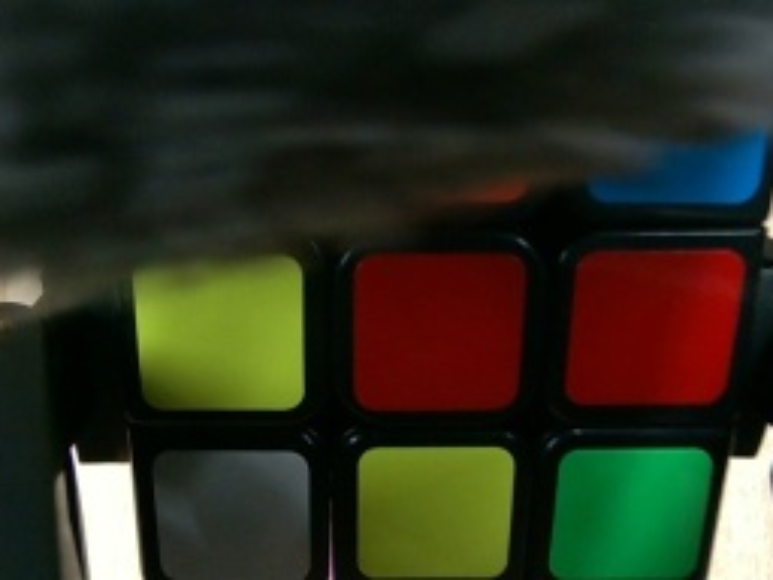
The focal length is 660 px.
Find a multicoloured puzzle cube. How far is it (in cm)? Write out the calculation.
Position in the image: (439, 400)
Endpoints: (131, 357), (744, 357)
Size in the image = 744 - 131 = 613 px
True size ≈ 6.2 cm
Distance = focal length × true size / size in the image = 660 × 6.2 / 613 = 6.7 cm
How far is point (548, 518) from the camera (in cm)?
7.0
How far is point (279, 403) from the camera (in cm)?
6.9
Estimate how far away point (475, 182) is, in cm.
6.5
